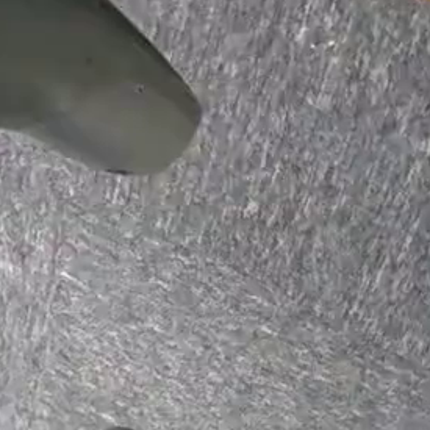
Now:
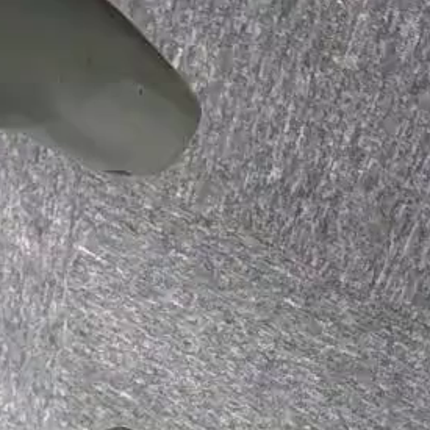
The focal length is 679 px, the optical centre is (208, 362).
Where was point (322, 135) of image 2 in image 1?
[297, 171]
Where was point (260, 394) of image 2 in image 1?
[238, 418]
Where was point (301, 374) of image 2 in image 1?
[277, 399]
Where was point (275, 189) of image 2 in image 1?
[252, 222]
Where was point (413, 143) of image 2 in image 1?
[383, 181]
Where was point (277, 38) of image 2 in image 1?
[253, 78]
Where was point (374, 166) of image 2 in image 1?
[347, 202]
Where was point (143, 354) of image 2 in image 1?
[123, 377]
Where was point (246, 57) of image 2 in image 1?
[223, 95]
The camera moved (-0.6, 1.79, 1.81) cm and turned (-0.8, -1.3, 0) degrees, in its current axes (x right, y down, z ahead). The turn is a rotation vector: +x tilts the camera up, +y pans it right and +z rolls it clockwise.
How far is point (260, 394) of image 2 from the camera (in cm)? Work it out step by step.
Match in image 1: (238, 418)
Lens distortion: small
Without the rotation = (238, 418) rotated by (0.8, 1.3, 0) degrees = (253, 409)
Shift in y = 409 - 394 = 15 px
Pixels from centre = 409 - 362 = 47 px
Depth = (focal length × move down - pixels from centre × move ahead) / shift = (679 × 1.79 - 47 × 1.81) / 15 = (1215.41 - 85.07) / 15 = 1130.34 / 15 = 75.4 cm
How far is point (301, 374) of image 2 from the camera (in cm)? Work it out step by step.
Match in image 1: (277, 399)
Lens distortion: small
Without the rotation = (277, 399) rotated by (0.8, 1.3, 0) degrees = (293, 390)
Shift in y = 390 - 374 = 16 px
Pixels from centre = 390 - 362 = 28 px
Depth = (focal length × move down - pixels from centre × move ahead) / shift = (679 × 1.79 - 28 × 1.81) / 16 = (1215.41 - 50.68) / 16 = 1164.73 / 16 = 72.8 cm
